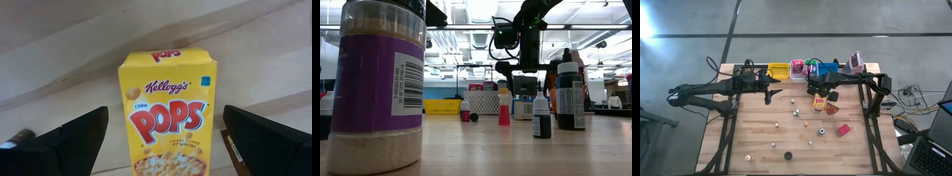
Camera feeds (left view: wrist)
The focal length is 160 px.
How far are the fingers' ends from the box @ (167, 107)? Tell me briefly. Measured at the fingertips, my distance to the box @ (167, 107) is 2cm.
